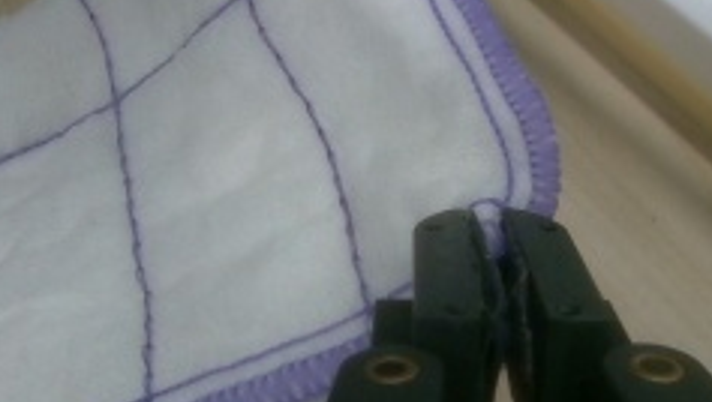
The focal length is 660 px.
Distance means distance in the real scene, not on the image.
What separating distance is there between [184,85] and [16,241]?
5.4cm

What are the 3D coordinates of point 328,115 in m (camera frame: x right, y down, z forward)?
(-0.005, -0.017, 0.129)

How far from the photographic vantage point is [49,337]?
0.14m

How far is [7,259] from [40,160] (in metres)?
0.03

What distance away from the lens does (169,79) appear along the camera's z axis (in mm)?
166

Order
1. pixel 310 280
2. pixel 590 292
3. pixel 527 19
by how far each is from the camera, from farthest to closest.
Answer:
pixel 527 19, pixel 310 280, pixel 590 292

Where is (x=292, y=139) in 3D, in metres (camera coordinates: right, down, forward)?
(-0.012, -0.012, 0.134)

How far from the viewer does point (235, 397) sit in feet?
0.37

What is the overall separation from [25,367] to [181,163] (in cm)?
5.2

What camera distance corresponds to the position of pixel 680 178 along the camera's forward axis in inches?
5.86

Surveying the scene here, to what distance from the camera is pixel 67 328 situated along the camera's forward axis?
0.14 meters

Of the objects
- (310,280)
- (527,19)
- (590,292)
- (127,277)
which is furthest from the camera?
(527,19)

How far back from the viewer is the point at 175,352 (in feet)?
0.40

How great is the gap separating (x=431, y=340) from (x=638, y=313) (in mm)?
83

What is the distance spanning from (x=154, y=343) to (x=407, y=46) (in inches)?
2.86

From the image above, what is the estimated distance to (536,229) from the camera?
8.9 cm

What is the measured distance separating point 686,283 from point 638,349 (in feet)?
0.27

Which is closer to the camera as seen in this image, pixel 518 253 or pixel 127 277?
pixel 518 253

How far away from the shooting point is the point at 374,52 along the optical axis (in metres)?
0.12

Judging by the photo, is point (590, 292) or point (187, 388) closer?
point (590, 292)

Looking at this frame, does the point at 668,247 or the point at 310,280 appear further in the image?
the point at 668,247

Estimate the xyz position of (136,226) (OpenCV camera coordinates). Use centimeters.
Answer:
(-4.6, 0.6, 14.6)

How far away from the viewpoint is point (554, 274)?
78 millimetres
